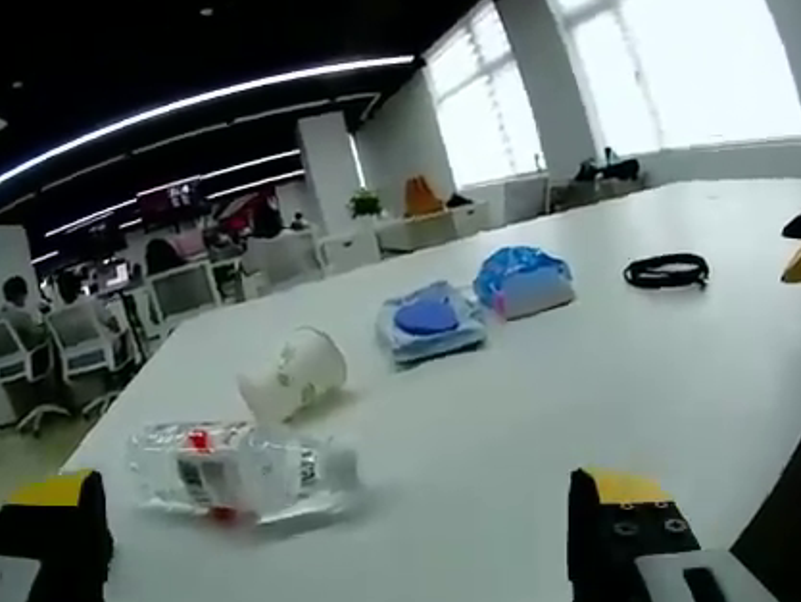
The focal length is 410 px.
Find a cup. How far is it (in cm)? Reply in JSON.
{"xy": [308, 370], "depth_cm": 36.7}
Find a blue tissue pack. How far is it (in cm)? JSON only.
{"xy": [433, 322], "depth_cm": 50.1}
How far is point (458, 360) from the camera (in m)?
0.412
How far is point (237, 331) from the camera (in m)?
0.845
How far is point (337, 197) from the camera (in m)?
5.852
